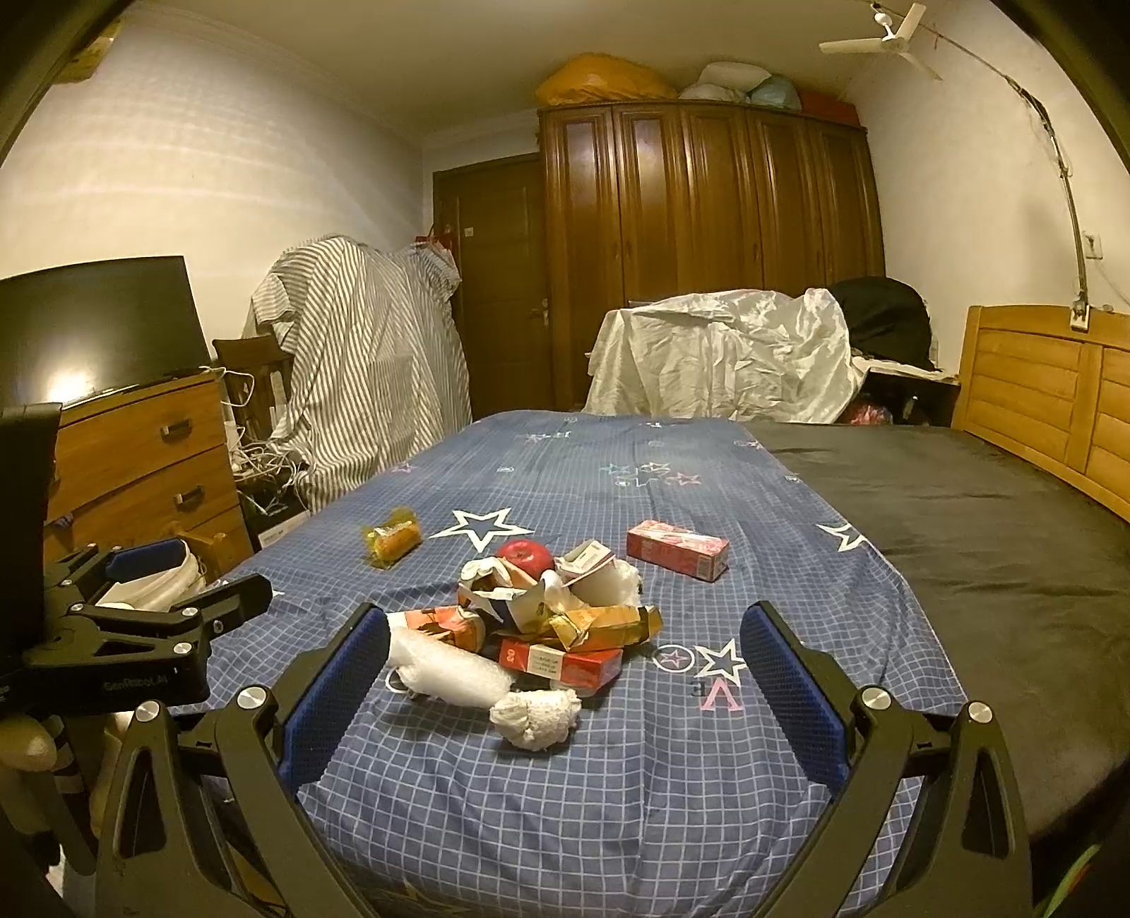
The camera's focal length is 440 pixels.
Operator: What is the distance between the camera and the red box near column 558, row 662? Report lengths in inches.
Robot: 12.6
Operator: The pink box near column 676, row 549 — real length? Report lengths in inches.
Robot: 5.2
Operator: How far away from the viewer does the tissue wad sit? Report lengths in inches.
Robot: 10.6
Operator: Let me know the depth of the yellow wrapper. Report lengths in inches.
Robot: 21.1
